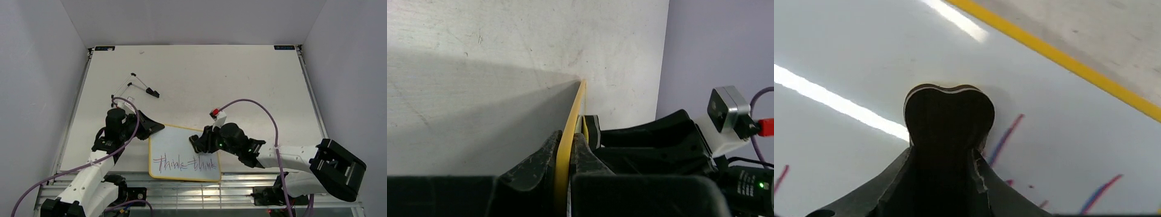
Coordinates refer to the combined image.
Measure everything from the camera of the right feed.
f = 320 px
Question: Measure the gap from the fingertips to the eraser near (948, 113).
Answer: Approximately 2.3 centimetres.

